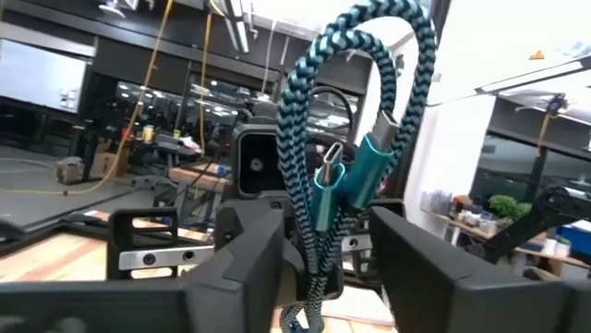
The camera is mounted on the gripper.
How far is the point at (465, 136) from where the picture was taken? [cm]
397.3 cm
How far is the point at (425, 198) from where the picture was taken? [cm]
398.6 cm
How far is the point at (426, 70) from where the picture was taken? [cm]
8.7 cm
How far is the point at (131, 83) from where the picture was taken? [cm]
423.0 cm
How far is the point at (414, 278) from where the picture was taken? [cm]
7.3 cm
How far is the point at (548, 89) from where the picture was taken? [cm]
433.0 cm
